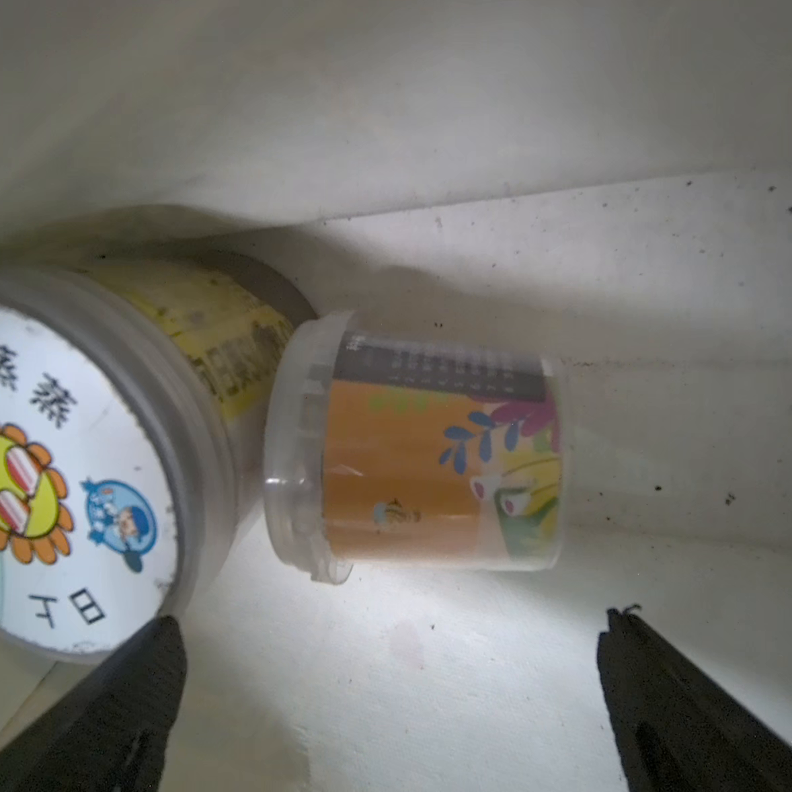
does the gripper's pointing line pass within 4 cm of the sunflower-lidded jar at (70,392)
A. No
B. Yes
A

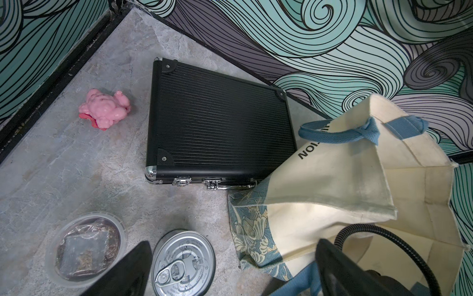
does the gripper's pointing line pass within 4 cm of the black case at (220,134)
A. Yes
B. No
A

